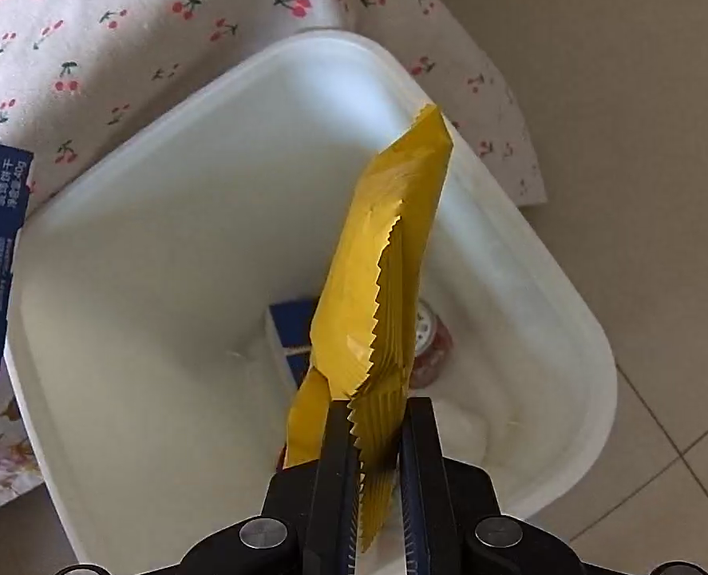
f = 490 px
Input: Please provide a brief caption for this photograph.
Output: Robotic gripper with a yellow packet above a white bin
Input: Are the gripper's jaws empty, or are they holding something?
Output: The gripper's jaws are holding something.
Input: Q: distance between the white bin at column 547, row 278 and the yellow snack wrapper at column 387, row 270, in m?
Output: 0.092 m
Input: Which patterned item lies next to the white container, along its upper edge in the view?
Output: A pale cloth with a cherry print
